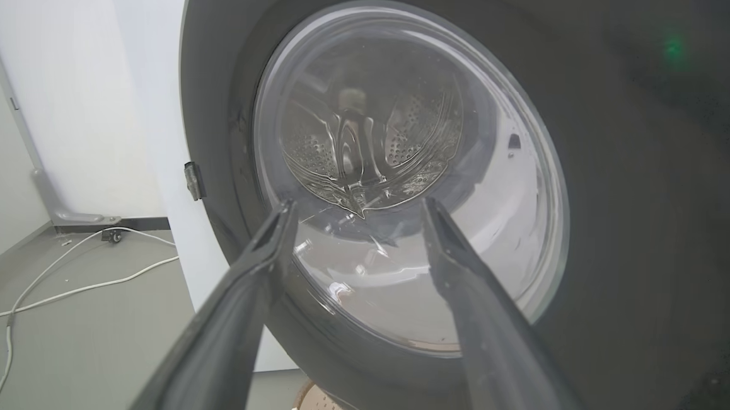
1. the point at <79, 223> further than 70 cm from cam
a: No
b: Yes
b
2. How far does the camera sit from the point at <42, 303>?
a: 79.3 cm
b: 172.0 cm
a
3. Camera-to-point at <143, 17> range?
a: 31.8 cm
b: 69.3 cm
a
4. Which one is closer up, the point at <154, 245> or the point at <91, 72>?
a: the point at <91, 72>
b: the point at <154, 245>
a
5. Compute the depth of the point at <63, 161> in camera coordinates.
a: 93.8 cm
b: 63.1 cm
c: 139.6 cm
a
